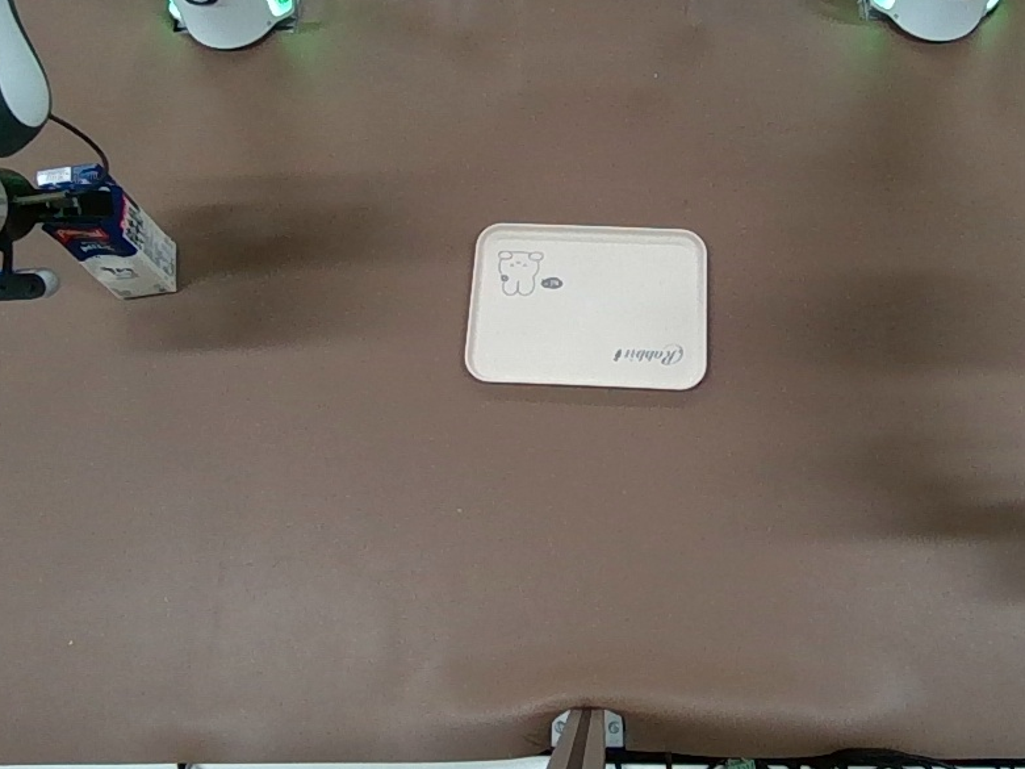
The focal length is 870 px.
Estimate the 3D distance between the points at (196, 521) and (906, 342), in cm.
90.6
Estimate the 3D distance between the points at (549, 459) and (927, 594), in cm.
46.4
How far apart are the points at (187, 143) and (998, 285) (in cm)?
112.7
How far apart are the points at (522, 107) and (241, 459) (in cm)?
60.2
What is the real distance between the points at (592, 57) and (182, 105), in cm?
59.9
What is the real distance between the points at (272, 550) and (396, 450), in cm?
18.3
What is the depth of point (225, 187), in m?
1.208
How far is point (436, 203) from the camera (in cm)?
118.8
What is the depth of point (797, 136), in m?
1.212
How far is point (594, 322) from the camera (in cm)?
112.4
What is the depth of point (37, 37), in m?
1.298
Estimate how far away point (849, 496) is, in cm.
104.1
